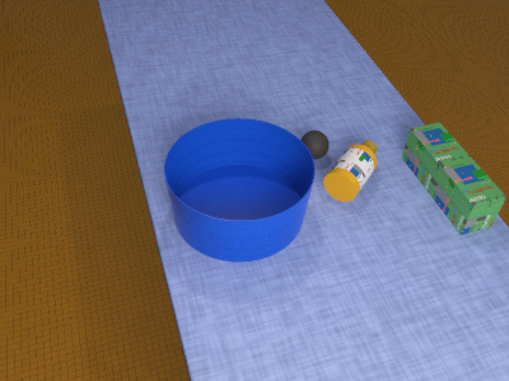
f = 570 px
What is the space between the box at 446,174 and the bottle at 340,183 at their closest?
57 millimeters
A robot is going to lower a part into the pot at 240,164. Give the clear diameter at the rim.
234 millimeters
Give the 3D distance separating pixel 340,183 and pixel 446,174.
181 millimeters
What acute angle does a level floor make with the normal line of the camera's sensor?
46 degrees
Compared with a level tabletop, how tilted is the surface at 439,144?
0 degrees
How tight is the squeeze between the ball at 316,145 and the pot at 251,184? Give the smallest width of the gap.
59 millimeters
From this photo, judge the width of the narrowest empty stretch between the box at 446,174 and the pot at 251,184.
222 millimeters
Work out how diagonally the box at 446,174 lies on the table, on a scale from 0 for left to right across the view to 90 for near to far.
71 degrees
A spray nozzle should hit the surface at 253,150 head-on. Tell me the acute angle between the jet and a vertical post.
85 degrees
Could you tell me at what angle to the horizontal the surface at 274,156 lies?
85 degrees
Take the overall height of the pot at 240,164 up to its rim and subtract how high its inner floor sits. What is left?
102 millimeters
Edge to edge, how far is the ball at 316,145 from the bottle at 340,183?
32 millimeters
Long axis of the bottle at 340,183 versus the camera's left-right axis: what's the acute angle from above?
58 degrees
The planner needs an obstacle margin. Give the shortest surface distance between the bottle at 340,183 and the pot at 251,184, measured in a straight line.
39 millimeters
